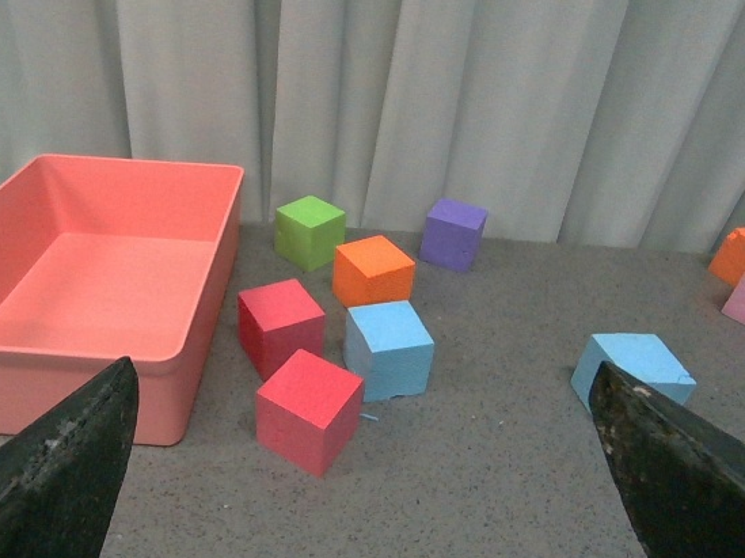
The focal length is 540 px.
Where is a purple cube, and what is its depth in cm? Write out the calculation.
Position in the image: (453, 223)
Edge pixels: (443, 265), (461, 203)
Size in pixels = √((461 - 443)² + (265 - 203)²) = 65 px
Physical size ≈ 7.9 cm
Depth = focal length × physical size / size in pixels = 540 × 7.9 / 65 = 65.6 cm
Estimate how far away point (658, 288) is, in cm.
65.6
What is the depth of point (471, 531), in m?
0.378
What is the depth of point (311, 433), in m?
0.382
